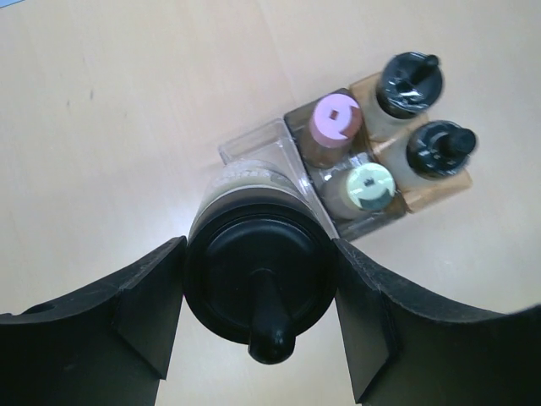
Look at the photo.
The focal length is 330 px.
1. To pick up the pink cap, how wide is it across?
0.046 meters
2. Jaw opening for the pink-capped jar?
0.047 meters
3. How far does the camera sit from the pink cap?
0.323 meters
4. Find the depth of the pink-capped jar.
0.332 meters
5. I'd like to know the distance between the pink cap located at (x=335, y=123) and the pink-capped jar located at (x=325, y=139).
0.019 meters
